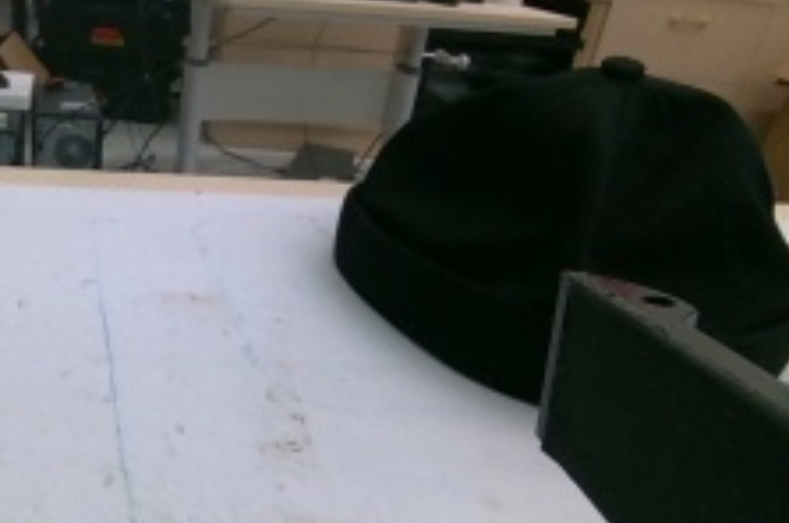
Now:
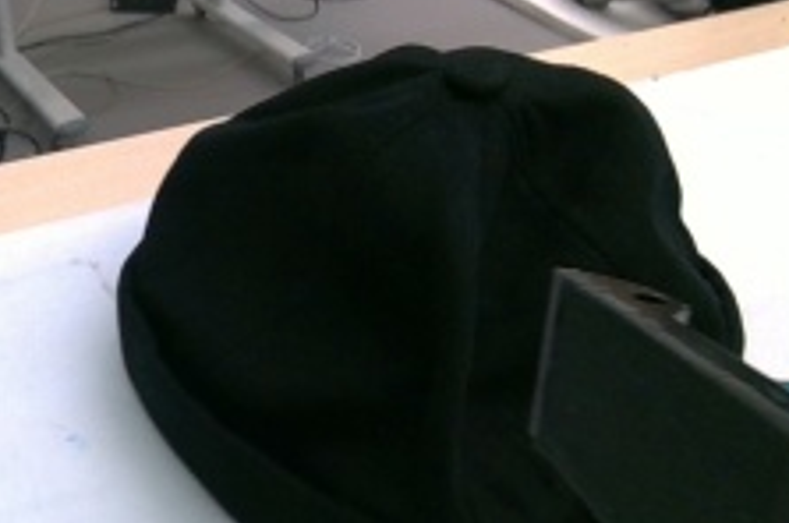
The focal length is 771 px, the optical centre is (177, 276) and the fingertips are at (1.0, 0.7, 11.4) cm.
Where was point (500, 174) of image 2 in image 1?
[633, 122]
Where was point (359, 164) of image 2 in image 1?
[535, 108]
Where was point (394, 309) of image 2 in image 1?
[549, 190]
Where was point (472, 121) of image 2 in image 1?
[617, 87]
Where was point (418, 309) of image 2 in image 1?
[566, 187]
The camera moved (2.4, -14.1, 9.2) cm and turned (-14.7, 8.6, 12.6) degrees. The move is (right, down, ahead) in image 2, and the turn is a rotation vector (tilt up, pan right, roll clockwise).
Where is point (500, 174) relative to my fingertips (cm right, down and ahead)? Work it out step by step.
In image 1: (633, 122)
Lens distortion: small
With the camera's turn undone = (633, 122) rotated by (14.7, -8.6, -12.6) degrees = (460, -169)
Parallax in y = -169 - 174 = -343 px
Pixels from centre = -169 - 276 = -445 px
Depth = (focal length × move down - pixels from centre × move ahead) / parallax = (771 × (-14.1) - (-445) × 9.2) / (-343) = (-10871.1 - (-4094)) / (-343) = -6777.1 / (-343) = 19.8 cm
Right of the camera = (x - centre x) × depth / focal length = (500 - 177) × 19.8 / 771 = 8.3 cm
Down from the camera = (y - centre y) × depth / focal length = (174 - 276) × 19.8 / 771 = -2.6 cm
Offset = (right, down, depth) - fingertips = (8.3, -2.6, 19.8) - (1.0, 0.7, 11.4) = (7.3, -3.3, 8.4) cm
Would the fingertips close on that exact spot? no
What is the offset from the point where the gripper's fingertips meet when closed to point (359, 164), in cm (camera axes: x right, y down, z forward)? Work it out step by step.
In image 1: (535, 108)
Lens distortion: small
With the camera's turn undone = (535, 108) rotated by (14.7, -8.6, -12.6) degrees = (364, -168)
Parallax in y = -168 - 164 = -332 px
Pixels from centre = -168 - 276 = -444 px
Depth = (focal length × move down - pixels from centre × move ahead) / parallax = (771 × (-14.1) - (-444) × 9.2) / (-332) = (-10871.1 - (-4084.8)) / (-332) = -6786.3 / (-332) = 20.4 cm
Right of the camera = (x - centre x) × depth / focal length = (359 - 177) × 20.4 / 771 = 4.8 cm
Down from the camera = (y - centre y) × depth / focal length = (164 - 276) × 20.4 / 771 = -3.0 cm
Offset = (right, down, depth) - fingertips = (4.8, -3.0, 20.4) - (1.0, 0.7, 11.4) = (3.8, -3.7, 9.0) cm
Would the fingertips close on that exact spot? no
